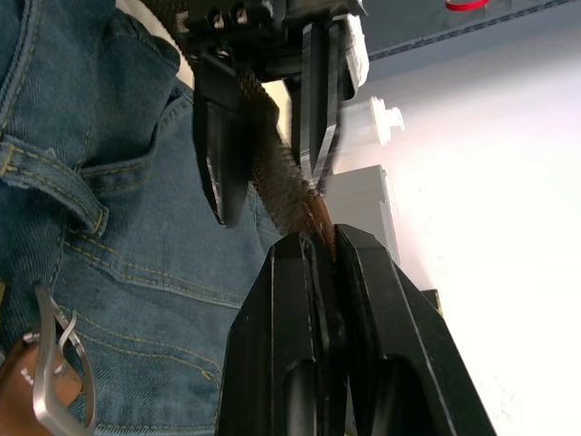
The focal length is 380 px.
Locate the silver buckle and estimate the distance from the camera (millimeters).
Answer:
[53,396], 111 millimeters

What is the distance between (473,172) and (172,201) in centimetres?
74.6

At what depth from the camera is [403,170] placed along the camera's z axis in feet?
2.769

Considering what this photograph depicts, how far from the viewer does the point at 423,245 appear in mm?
759

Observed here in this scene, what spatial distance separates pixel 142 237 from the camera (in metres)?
0.203

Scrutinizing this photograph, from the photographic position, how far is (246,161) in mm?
163

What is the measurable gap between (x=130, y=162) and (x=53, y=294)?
83mm

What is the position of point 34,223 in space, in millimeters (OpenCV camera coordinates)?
(-99, 2, 147)

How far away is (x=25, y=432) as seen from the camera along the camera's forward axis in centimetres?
11.2

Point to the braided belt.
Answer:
[278,176]

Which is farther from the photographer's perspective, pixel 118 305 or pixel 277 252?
pixel 118 305

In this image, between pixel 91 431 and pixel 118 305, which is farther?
pixel 118 305

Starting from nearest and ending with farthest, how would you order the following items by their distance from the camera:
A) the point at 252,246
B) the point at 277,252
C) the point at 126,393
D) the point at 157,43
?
the point at 277,252
the point at 126,393
the point at 157,43
the point at 252,246

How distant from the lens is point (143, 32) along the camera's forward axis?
231 millimetres

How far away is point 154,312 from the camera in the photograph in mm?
194

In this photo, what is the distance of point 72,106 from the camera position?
0.568 ft

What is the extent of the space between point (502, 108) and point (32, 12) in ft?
2.988

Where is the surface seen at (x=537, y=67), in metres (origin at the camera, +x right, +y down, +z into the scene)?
(0.561, -0.342, 0.841)

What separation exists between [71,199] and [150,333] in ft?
0.244
